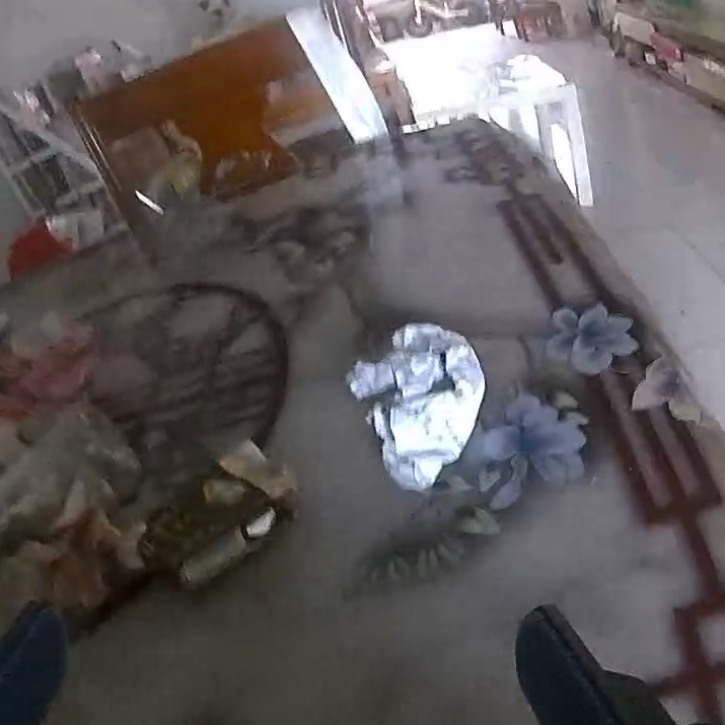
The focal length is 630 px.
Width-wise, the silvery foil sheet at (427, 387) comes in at 6.0 cm.
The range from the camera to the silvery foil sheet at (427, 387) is 29.2 cm.
